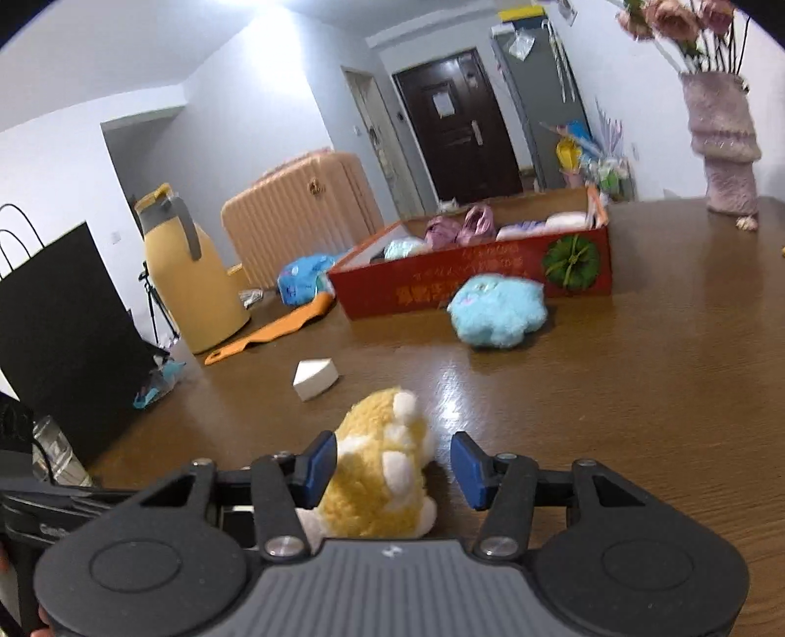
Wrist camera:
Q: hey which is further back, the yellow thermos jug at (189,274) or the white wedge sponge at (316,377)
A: The yellow thermos jug.
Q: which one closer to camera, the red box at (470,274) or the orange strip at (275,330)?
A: The red box.
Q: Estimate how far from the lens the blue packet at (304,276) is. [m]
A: Somewhere near 0.581 metres.
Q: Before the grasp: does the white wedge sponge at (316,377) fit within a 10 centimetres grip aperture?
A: Yes.
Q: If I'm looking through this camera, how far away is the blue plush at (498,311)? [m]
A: Estimated at 0.295 metres.
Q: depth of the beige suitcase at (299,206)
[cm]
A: The beige suitcase at (299,206) sits about 62.7 centimetres away.
